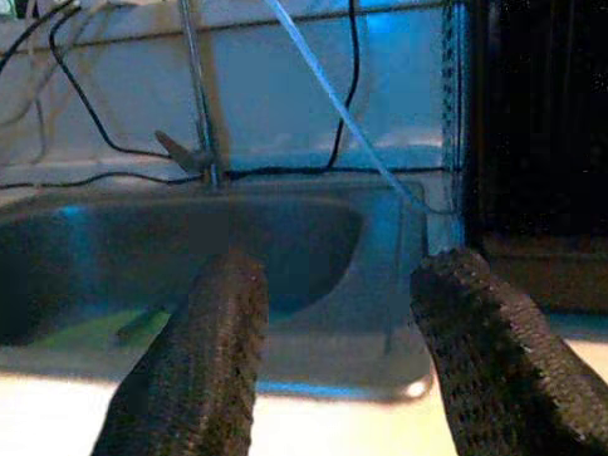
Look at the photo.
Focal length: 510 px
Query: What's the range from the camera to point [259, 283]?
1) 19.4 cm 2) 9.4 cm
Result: 2
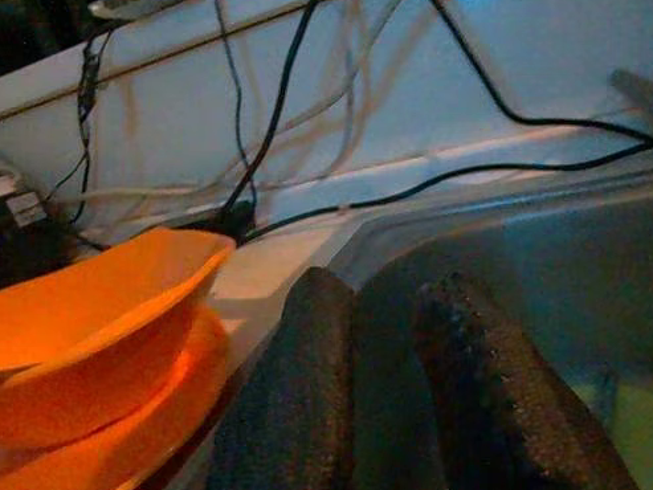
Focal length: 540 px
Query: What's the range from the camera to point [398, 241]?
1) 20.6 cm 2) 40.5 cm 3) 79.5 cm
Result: 2
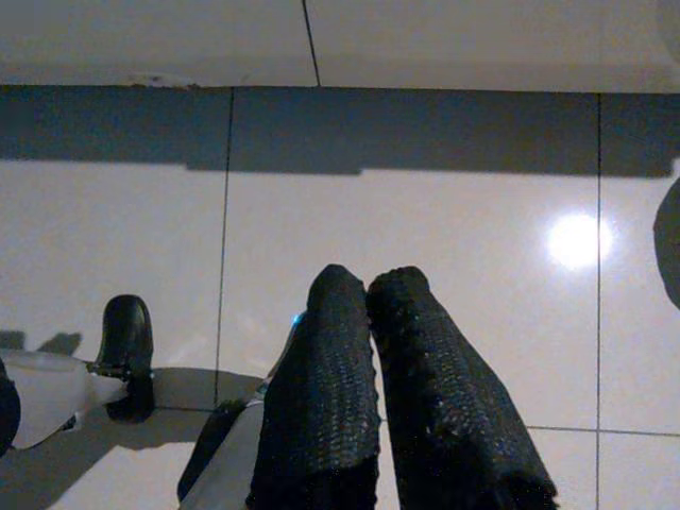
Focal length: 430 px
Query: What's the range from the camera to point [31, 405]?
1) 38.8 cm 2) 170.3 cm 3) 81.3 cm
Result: 1
